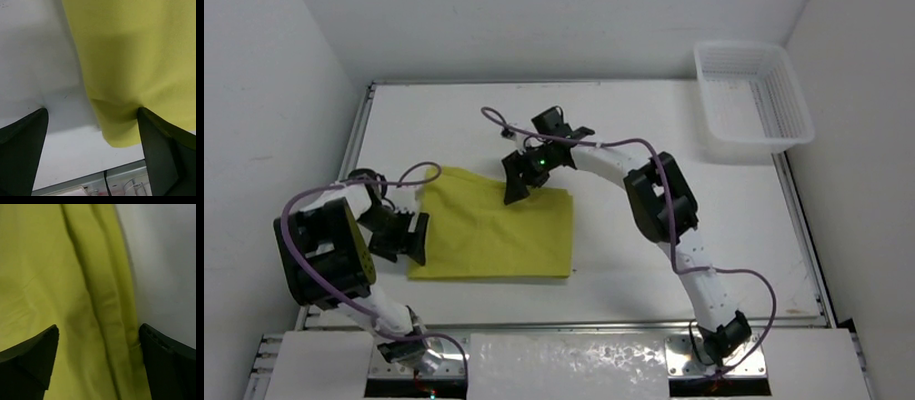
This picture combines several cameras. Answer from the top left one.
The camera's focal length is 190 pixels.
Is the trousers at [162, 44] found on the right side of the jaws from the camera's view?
Yes.
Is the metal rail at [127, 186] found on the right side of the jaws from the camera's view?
Yes.
